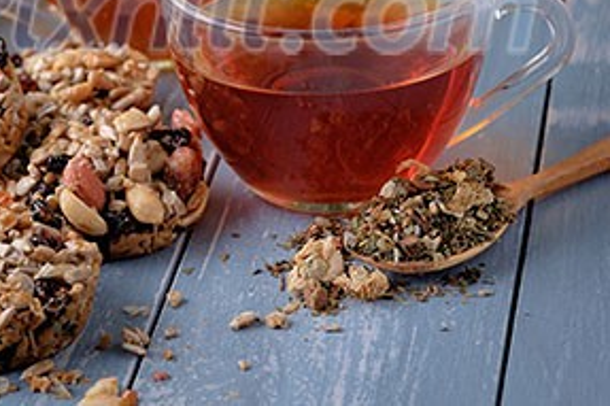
### How far away does the glass cup of tea at (x=345, y=45) sit from the point where this was shot in mm?
863

